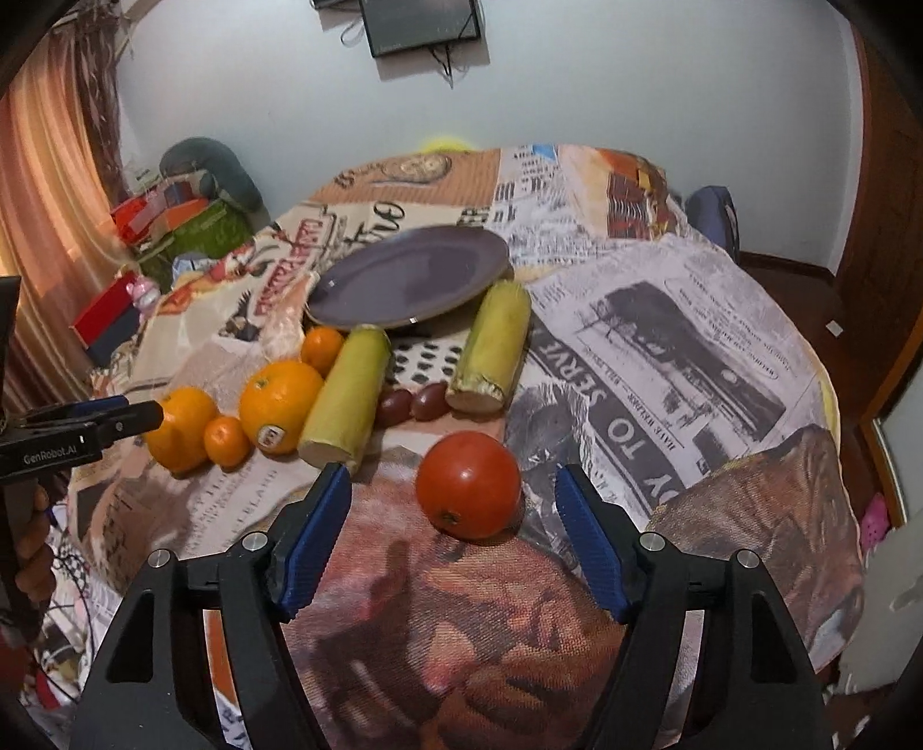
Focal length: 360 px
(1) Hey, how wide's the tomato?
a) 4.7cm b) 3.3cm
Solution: a)
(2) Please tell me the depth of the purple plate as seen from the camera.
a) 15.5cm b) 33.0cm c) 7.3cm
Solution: b)
